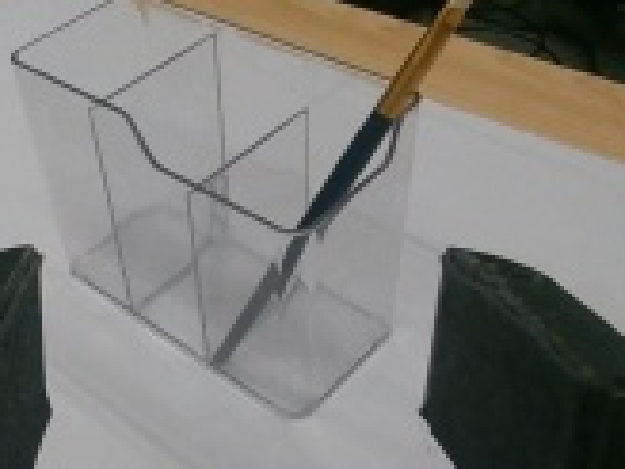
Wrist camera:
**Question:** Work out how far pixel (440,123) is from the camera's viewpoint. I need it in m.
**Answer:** Looks like 0.424 m.

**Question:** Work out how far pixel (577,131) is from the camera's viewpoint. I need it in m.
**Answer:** Looks like 0.456 m.

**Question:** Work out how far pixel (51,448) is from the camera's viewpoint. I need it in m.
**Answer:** Looks like 0.276 m.

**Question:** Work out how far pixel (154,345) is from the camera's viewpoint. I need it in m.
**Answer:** Looks like 0.313 m.

